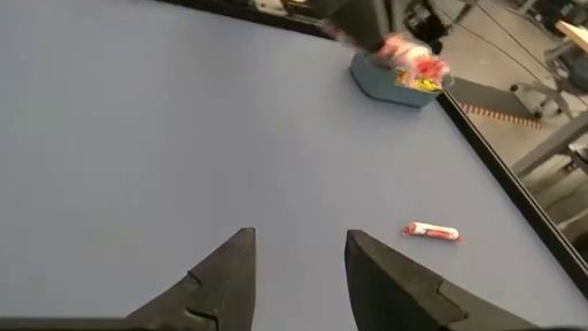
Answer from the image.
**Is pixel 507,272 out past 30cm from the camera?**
Yes

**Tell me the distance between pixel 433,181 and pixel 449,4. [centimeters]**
422.5

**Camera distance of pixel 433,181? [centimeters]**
50.8

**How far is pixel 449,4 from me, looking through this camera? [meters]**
4.084

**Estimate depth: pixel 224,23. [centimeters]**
53.7

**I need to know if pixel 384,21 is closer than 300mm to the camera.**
Yes

